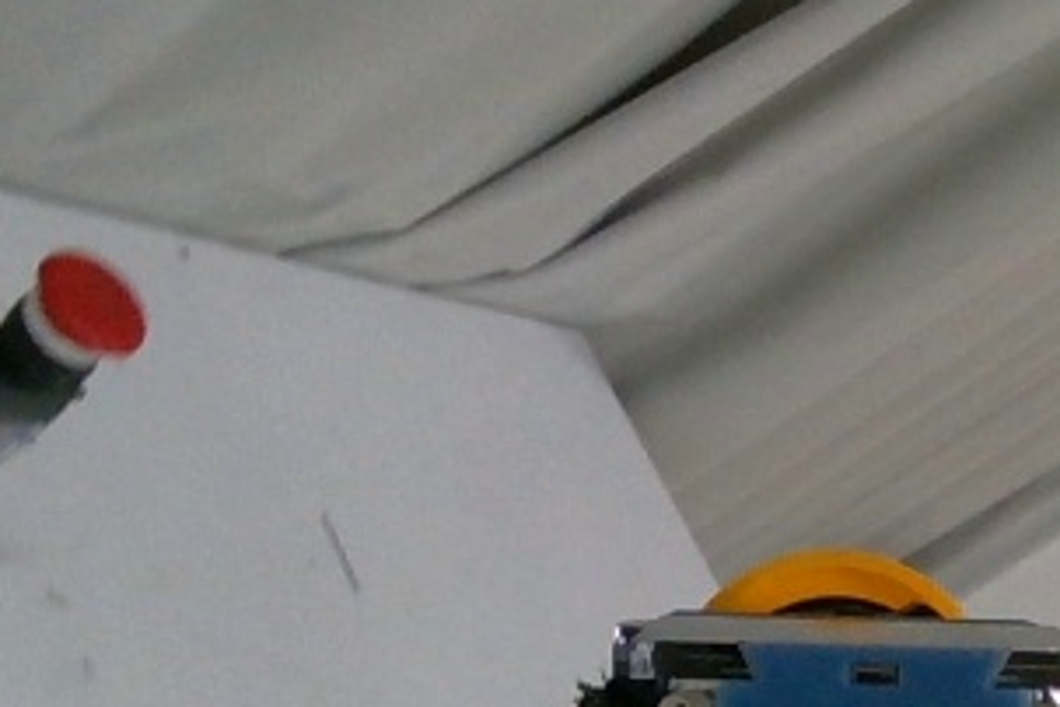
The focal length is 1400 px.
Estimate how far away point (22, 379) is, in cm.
42.6
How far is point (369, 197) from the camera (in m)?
0.656
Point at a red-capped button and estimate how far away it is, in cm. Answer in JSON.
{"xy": [92, 306], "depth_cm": 42.3}
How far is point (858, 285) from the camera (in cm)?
96.8
